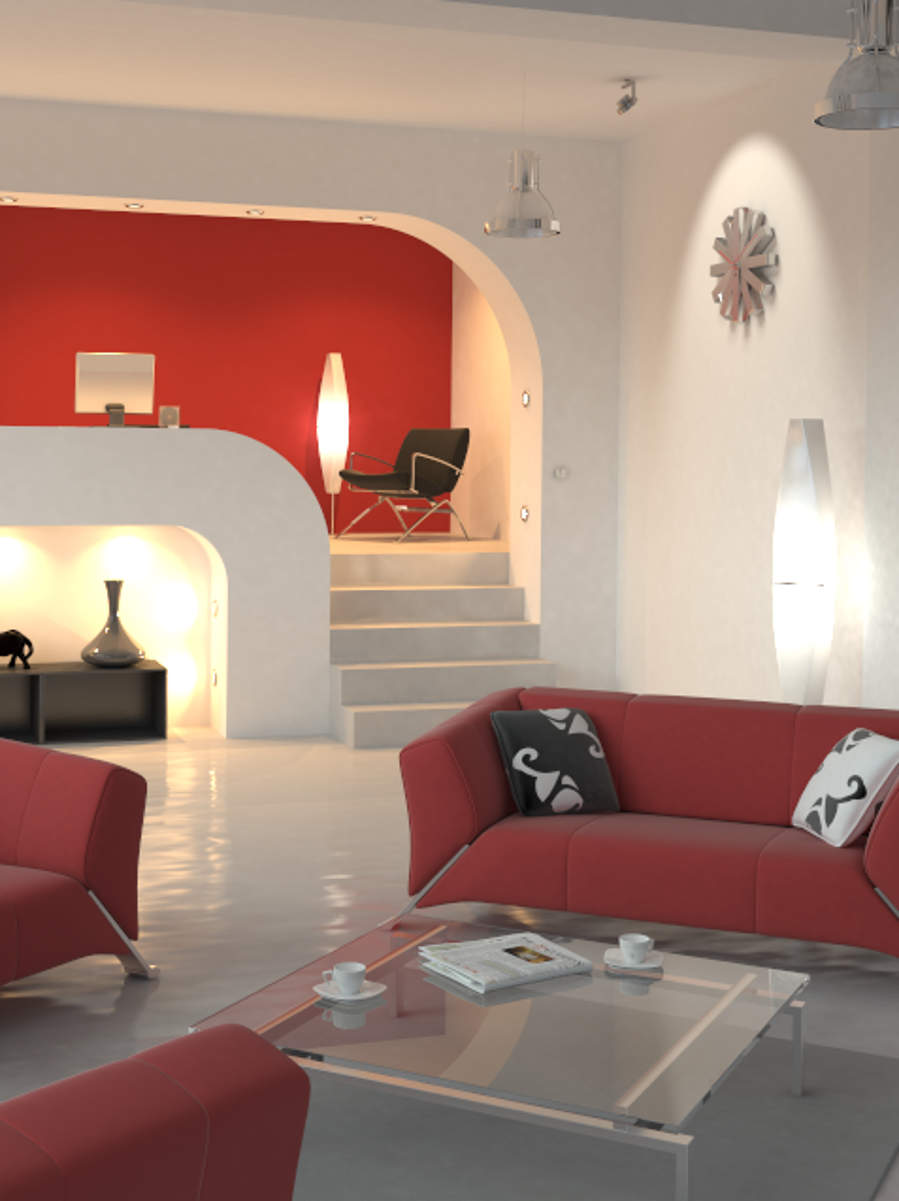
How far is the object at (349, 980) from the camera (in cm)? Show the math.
Opposite edges: (320, 999), (382, 984)
Real size ≈ 15.6 cm
Size in the image = √((382 − 320)² + (999 − 984)²) = 64 px
Focal length ≈ 1670 px
Depth = focal length × real size / size in the image = 1670 × 15.6 / 64 = 407.1 cm
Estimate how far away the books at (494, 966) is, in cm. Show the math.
Opposite edges: (428, 970), (575, 953)
Real size ≈ 38.2 cm
Size in the image = √((575 − 428)² + (970 − 953)²) = 148 px
Depth = focal length × real size / size in the image = 1670 × 38.2 / 148 = 431.0 cm
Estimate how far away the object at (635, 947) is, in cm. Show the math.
Opposite edges: (603, 954), (663, 956)
Real size ≈ 15.4 cm
Size in the image = √((663 − 603)² + (956 − 954)²) = 60 px
Depth = focal length × real size / size in the image = 1670 × 15.4 / 60 = 428.6 cm
